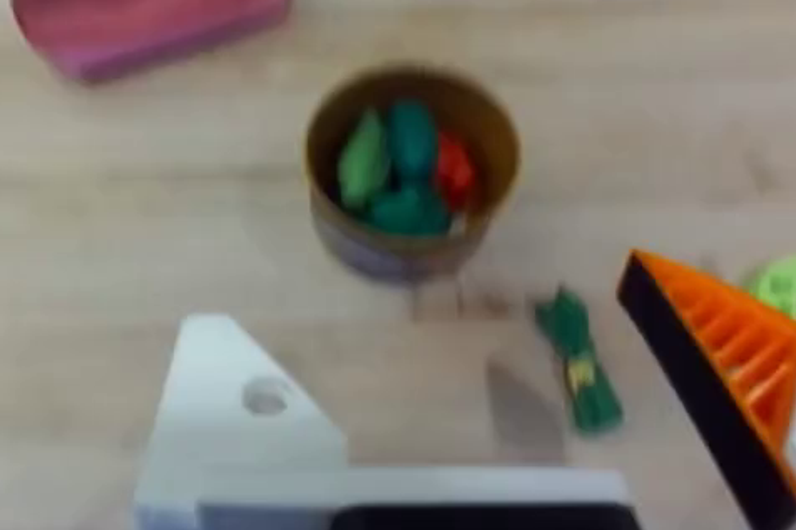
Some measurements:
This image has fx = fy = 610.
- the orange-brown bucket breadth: 14.0cm
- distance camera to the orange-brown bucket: 41.3cm
